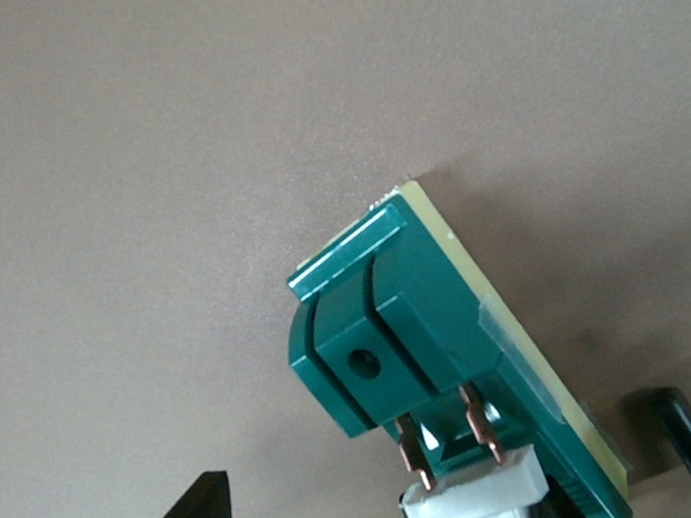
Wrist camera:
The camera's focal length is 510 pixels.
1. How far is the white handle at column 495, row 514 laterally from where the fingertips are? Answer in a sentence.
The horizontal offset in the image from the tool tip to the white handle at column 495, row 514 is 32 millimetres to the right.
